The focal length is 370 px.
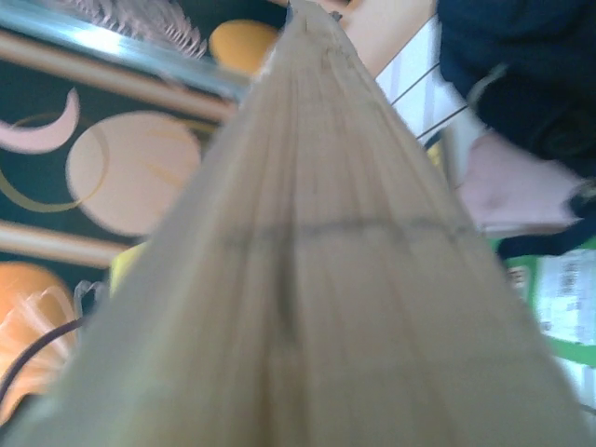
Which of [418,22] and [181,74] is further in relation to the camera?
[181,74]

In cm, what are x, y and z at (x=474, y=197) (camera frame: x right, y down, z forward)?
(16.7, -2.8, 34.6)

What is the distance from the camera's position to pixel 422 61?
0.555m

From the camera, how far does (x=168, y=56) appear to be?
2.525 feet

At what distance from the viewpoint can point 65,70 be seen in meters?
0.717

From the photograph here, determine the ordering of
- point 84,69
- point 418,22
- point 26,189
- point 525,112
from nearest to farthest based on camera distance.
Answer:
point 525,112, point 418,22, point 26,189, point 84,69

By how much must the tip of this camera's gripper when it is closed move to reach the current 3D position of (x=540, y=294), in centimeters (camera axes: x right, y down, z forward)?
(18.3, 1.7, 18.5)

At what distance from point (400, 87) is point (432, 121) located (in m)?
0.141

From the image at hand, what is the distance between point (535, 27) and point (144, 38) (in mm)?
728

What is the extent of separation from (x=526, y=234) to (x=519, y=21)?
0.158 meters

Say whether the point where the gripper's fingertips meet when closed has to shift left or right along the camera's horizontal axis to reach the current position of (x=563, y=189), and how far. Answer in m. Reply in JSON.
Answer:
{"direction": "right", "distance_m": 0.189}

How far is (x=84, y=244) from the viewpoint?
673mm

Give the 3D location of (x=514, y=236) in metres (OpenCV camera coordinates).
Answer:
(0.174, 0.007, 0.294)

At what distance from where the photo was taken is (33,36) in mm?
710

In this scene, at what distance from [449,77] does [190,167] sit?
55.6 centimetres

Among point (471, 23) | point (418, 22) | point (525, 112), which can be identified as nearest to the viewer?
point (525, 112)

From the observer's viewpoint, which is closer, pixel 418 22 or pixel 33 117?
pixel 418 22

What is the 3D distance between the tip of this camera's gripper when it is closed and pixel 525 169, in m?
0.286

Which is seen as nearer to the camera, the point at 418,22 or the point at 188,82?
the point at 418,22

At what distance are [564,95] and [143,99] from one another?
29.10 inches

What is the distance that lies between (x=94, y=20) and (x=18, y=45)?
0.488 ft

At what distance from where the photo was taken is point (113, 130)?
2.387 ft

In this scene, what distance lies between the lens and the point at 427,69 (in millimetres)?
535

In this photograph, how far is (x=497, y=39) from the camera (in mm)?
285

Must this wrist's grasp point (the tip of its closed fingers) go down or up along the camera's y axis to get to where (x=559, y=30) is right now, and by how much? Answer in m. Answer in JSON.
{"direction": "up", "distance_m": 0.161}

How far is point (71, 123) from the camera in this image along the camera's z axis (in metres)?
0.703

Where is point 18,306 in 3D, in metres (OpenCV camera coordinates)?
(-0.477, 0.135, 0.622)
